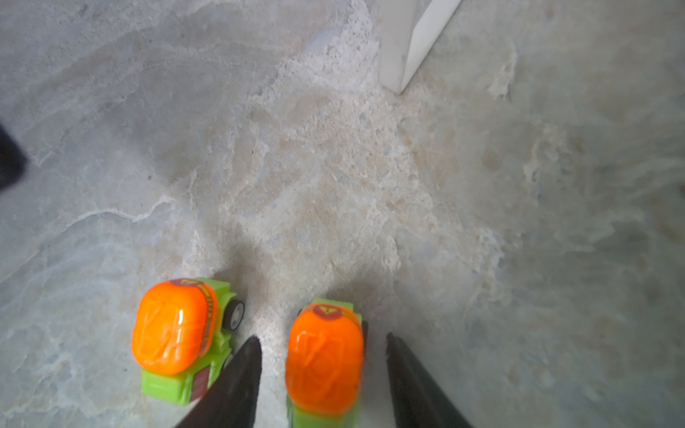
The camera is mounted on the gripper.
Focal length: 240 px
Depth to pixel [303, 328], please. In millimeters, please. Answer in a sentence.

From the viewpoint of this photo, pixel [303, 328] is 79 mm away.

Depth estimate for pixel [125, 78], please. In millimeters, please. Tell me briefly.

The camera is separated from pixel [125, 78] by 145 mm.

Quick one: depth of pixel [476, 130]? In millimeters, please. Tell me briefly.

The image puts pixel [476, 130] at a depth of 110 mm.

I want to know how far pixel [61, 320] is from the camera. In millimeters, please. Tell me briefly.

The depth of pixel [61, 320] is 136 mm.

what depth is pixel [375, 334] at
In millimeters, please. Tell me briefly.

Pixel [375, 334] has a depth from the camera of 108 mm.

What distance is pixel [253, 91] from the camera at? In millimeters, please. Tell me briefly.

From the lens, pixel [253, 91] is about 130 mm away.

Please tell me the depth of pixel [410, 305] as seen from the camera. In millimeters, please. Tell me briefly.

Pixel [410, 305] sits 107 mm from the camera.

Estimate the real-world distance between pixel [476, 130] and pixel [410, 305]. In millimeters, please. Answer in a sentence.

The vector from pixel [476, 130] to pixel [410, 305] has a length of 81 mm.

